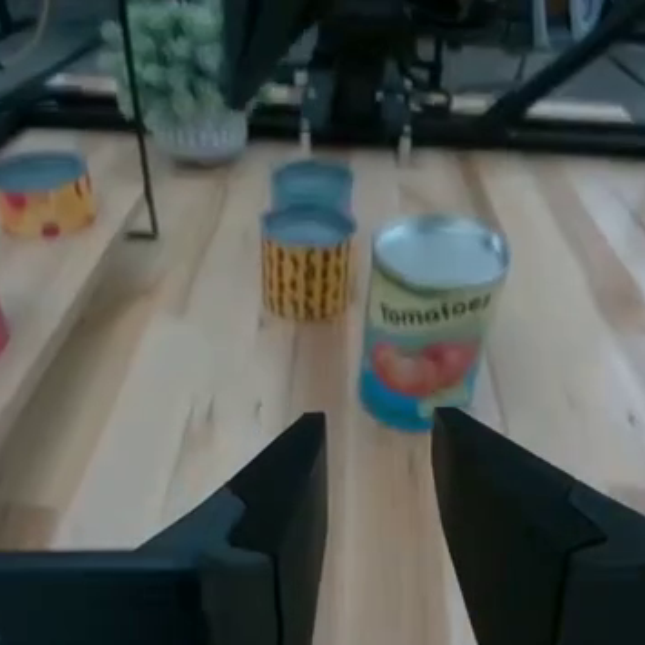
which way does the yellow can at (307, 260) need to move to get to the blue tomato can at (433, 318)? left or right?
right

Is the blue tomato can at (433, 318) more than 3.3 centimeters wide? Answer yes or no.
yes

